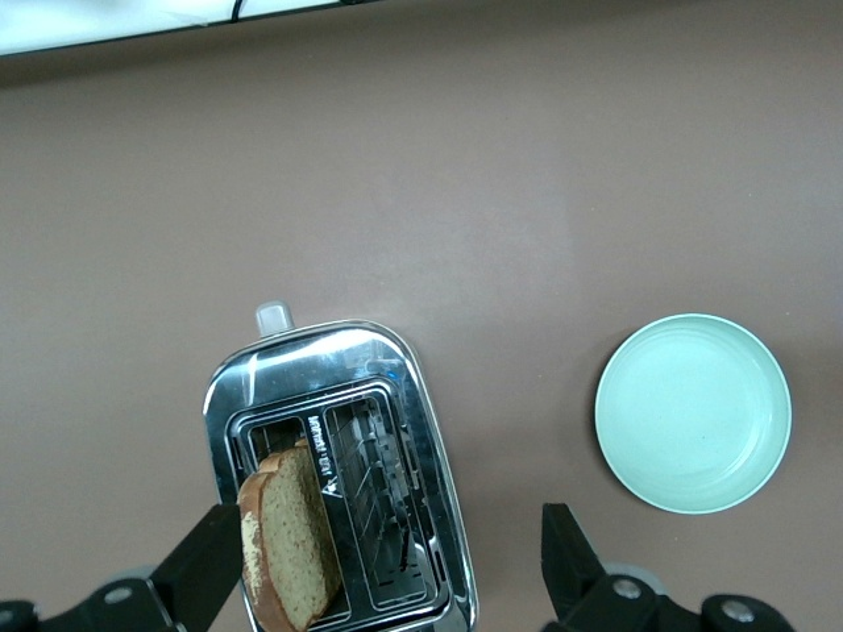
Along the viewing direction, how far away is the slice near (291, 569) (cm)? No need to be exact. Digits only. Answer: 31
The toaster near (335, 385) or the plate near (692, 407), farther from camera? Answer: plate
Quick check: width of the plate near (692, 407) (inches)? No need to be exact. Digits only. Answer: 8
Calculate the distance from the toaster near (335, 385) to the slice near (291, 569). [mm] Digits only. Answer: 116
